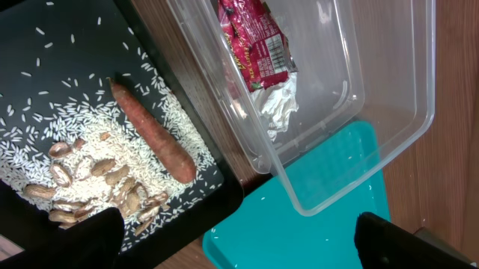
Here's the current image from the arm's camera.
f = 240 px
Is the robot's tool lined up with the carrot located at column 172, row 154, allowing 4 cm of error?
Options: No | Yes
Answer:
No
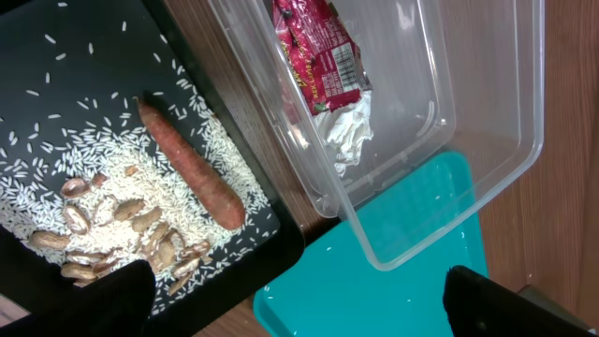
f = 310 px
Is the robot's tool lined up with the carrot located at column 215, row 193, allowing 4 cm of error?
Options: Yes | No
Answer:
No
